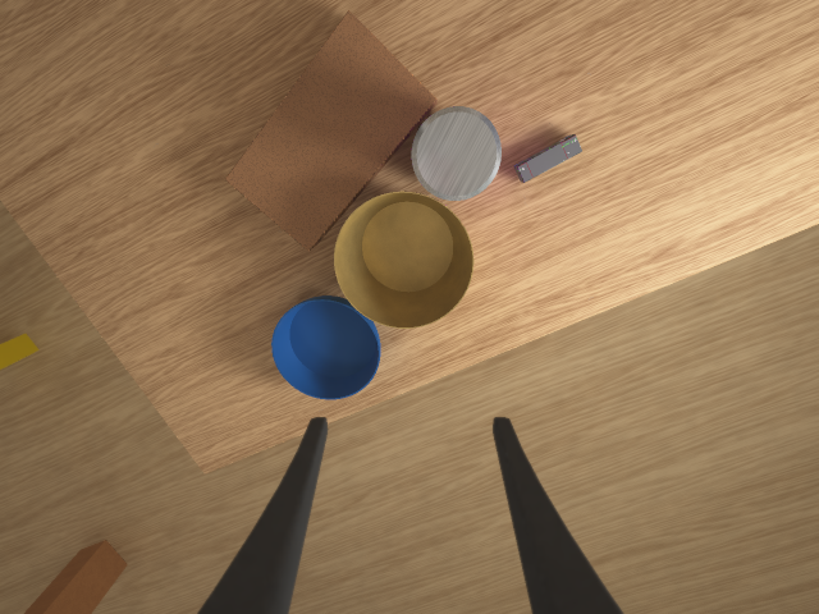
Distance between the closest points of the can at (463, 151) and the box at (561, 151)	0.030 m
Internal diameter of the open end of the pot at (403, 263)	0.124 m
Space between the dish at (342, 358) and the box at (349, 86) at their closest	0.049 m
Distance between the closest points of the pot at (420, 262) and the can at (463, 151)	0.006 m
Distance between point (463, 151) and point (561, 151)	0.142 m
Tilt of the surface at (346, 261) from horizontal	79°
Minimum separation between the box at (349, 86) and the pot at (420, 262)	0.014 m
